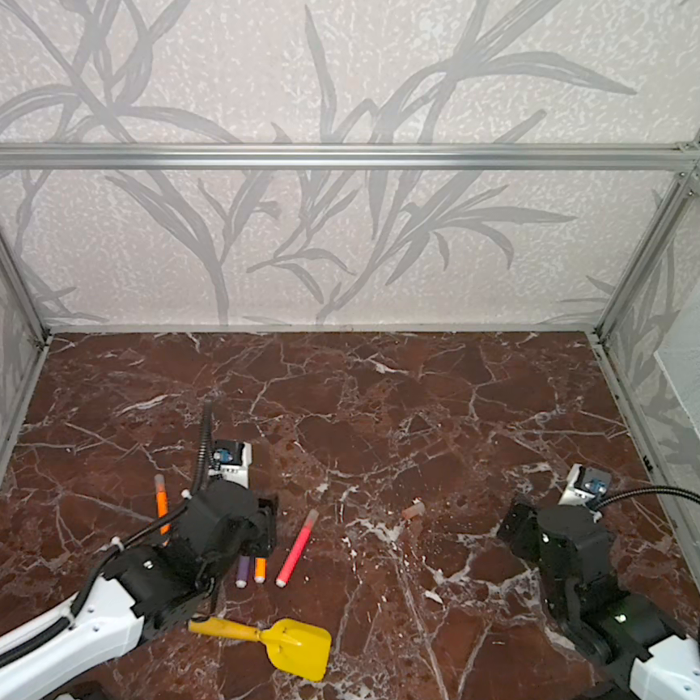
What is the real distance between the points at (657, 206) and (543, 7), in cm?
43.2
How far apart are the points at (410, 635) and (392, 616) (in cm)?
3.6
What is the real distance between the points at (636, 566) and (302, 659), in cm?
53.4
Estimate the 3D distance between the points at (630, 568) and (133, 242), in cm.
100.5
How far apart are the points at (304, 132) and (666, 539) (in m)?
0.870
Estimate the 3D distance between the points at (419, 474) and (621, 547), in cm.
33.0
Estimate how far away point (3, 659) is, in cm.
46.8
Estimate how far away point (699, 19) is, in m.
0.834
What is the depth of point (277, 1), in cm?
81.5
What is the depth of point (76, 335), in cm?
124.5
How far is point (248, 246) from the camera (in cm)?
113.6
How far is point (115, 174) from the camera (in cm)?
101.2
